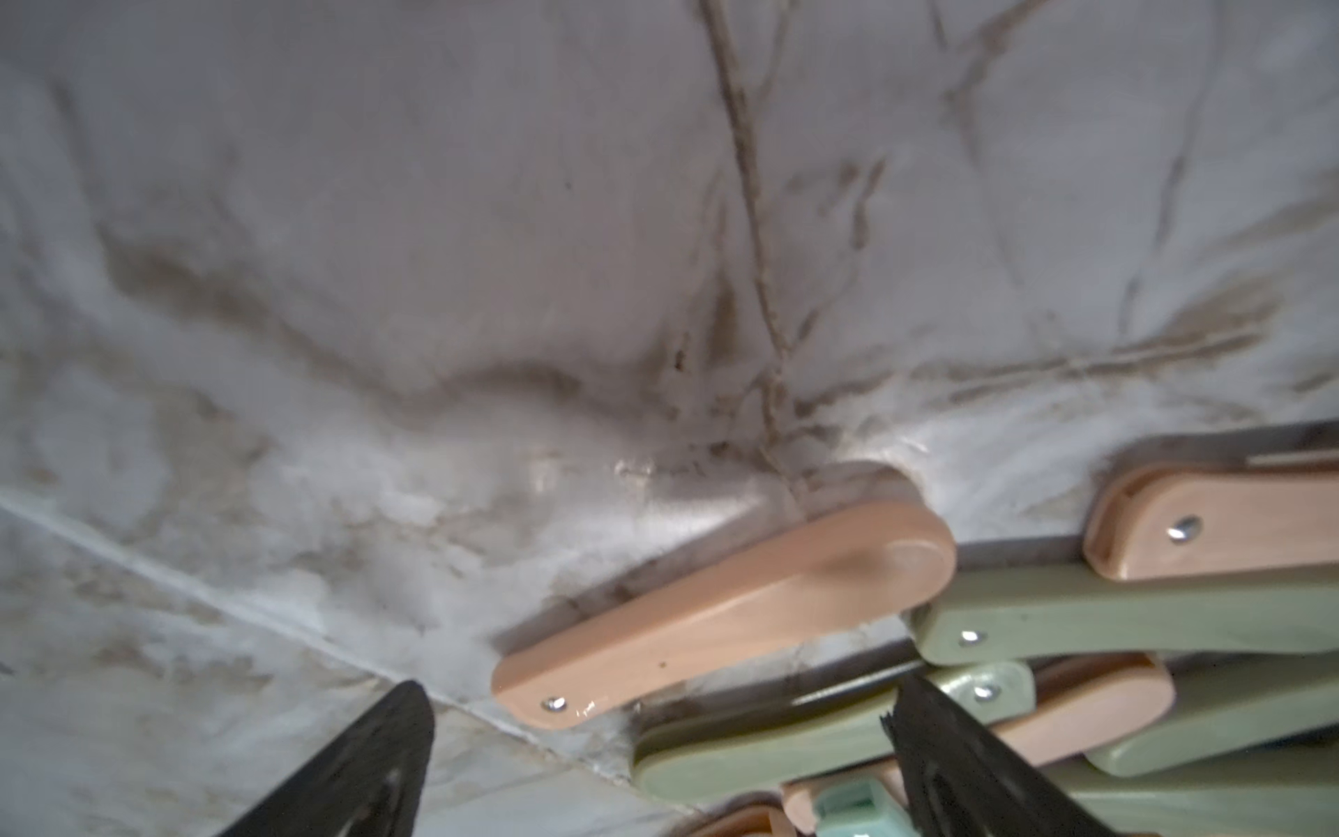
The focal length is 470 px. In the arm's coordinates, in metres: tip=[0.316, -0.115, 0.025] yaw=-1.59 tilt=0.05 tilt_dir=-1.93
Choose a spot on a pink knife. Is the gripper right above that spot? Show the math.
Pink knife: pixel (725, 616)
Spot straight below the gripper: (660, 675)
Offset right in the picture: about 0.013 m
Offset up in the picture: about 0.017 m
Picture right, in the arm's axes = (cos(yaw), sin(yaw)) = (cos(-1.59), sin(-1.59)) = (-0.019, -1.000)
Picture up, in the arm's axes = (-sin(yaw), cos(yaw)) = (1.000, -0.019)
Move = offset right * picture right + offset up * picture up = 0.013 * (-0.019, -1.000) + 0.017 * (1.000, -0.019) = (0.017, -0.013) m
Target = tip + move = (0.316, -0.115) + (0.017, -0.013) = (0.333, -0.128) m
Length of the move = sqrt(0.017^2 + (-0.013)^2) = 0.021 m
Lined up (within 0.02 m)? 0.021 >= 0.02, so no
